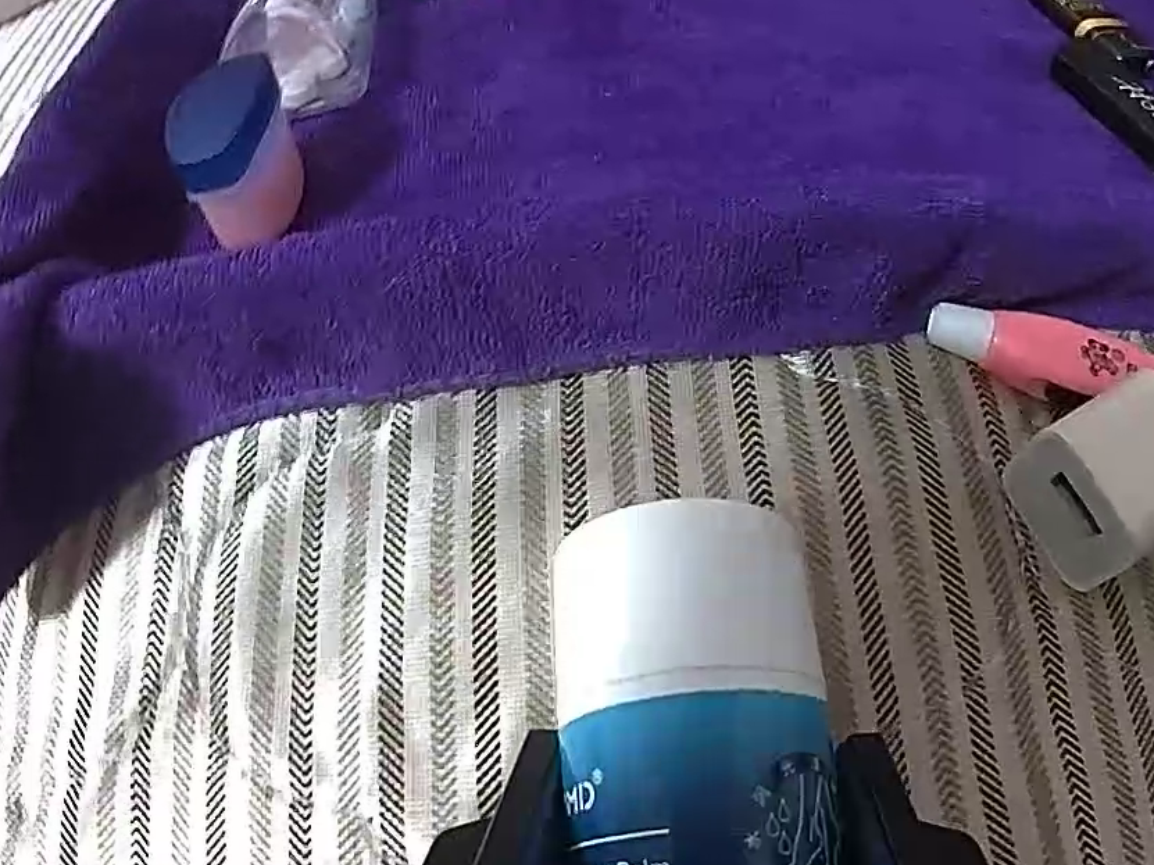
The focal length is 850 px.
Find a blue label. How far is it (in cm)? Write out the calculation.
Location: (701, 783)
Endpoints: (573, 862), (841, 826)
Size in pixels = √((841 − 573)² + (862 − 826)²) = 270 px
Physical size ≈ 3.2 cm
Depth = focal length × physical size ÷ size in pixels = 850 × 3.2 ÷ 270 = 10.1 cm
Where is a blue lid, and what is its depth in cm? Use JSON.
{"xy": [235, 160], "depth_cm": 13.4}
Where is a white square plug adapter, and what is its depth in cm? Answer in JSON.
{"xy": [1111, 486], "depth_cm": 12.5}
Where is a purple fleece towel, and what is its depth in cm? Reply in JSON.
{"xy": [690, 160], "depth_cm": 17.6}
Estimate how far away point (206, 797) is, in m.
0.119
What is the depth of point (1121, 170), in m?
0.189
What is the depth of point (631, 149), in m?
0.177
